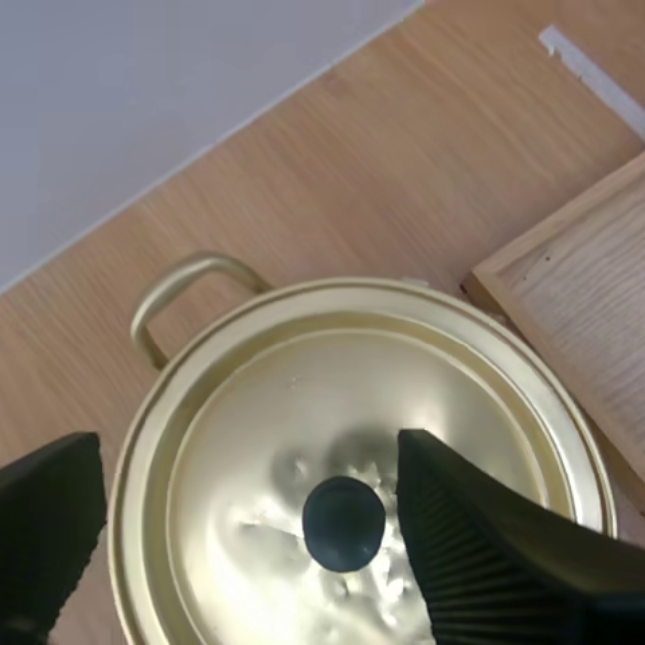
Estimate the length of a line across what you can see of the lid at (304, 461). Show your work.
Physical size: about 16.3 cm
Edges: (118, 461), (601, 461)
Size in pixels = 601 - 118 = 483 px
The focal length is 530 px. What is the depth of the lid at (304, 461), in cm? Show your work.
Depth = focal length * physical size / size in pixels = 530 * 16.3 / 483 = 17.9 cm
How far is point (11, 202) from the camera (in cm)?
24.6
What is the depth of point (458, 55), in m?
0.283
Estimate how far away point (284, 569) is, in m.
0.172
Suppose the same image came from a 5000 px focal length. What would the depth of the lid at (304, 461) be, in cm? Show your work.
Depth = focal length * physical size / size in pixels = 5000 * 16.3 / 483 = 168.7 cm
